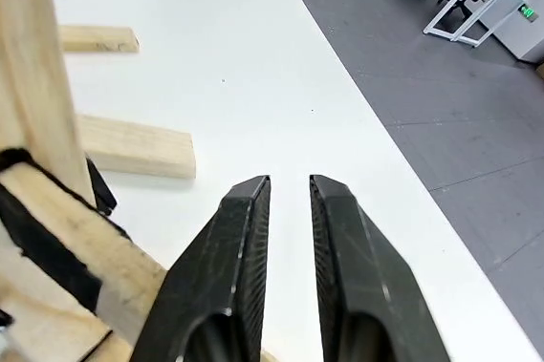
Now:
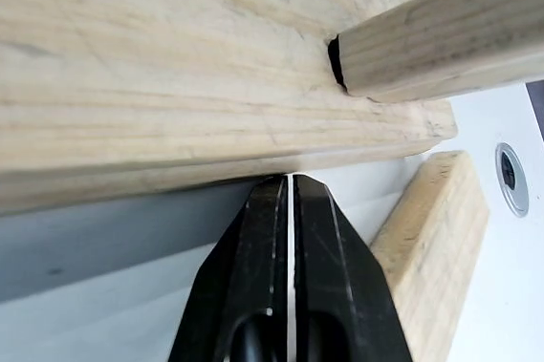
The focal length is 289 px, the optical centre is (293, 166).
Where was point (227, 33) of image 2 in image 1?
out of view
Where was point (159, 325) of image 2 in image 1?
out of view
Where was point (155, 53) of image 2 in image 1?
out of view
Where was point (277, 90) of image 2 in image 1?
out of view
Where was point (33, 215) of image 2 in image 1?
out of view
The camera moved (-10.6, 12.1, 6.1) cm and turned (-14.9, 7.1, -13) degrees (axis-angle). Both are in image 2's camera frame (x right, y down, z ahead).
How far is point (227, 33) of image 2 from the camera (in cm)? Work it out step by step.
Match in image 1: out of view, so can't triangulate
Depth by eye ~ 6.7 cm
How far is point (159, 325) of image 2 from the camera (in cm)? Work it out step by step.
Match in image 1: out of view, so can't triangulate
Depth by eye ~ 7.0 cm
